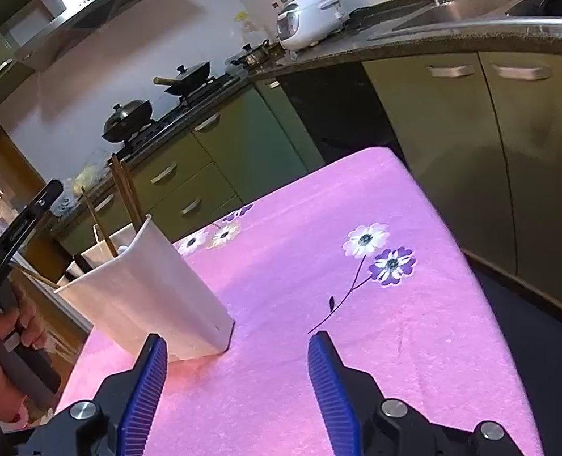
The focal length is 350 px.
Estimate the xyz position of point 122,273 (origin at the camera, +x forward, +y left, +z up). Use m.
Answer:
(0.284, 0.139, -0.039)

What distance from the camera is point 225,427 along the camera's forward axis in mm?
274

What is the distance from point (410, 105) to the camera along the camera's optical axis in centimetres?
85.8

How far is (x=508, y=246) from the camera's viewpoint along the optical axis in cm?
83.7

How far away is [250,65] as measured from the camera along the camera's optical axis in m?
1.839

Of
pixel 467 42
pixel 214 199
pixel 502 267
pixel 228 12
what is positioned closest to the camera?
pixel 467 42

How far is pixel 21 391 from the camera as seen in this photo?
0.761 feet

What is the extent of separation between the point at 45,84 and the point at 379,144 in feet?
6.307

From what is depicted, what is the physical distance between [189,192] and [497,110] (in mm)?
1434

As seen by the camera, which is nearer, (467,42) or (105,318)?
(105,318)

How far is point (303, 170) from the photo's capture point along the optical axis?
1.948 meters

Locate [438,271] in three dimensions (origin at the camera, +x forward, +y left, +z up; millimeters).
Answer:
(295, -145, -37)

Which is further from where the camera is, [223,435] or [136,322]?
[136,322]

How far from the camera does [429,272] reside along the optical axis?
11.84 inches

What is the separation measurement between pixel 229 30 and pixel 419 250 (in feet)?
7.220

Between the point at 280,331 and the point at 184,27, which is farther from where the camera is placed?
the point at 184,27

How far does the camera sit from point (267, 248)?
18.63 inches

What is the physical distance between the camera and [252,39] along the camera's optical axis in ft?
6.720

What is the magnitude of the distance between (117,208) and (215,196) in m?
0.502

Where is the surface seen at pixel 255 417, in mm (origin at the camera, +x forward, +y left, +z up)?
(269, 18, -163)

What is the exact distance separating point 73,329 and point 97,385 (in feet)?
3.139

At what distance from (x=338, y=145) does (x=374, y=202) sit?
103.6 centimetres

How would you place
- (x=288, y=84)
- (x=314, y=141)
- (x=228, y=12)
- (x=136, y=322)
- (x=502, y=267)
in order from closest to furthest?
(x=136, y=322)
(x=502, y=267)
(x=288, y=84)
(x=314, y=141)
(x=228, y=12)
